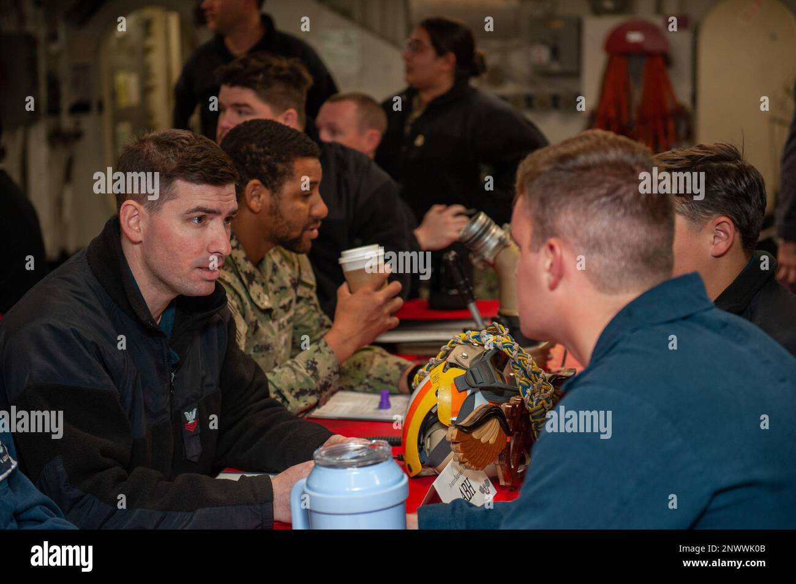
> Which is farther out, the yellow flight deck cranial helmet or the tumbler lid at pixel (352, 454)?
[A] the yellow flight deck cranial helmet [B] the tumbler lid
[A]
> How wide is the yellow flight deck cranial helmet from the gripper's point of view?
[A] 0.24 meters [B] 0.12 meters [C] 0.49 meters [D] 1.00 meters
[A]
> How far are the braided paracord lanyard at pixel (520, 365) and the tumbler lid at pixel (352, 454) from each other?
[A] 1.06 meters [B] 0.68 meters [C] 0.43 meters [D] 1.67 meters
[C]
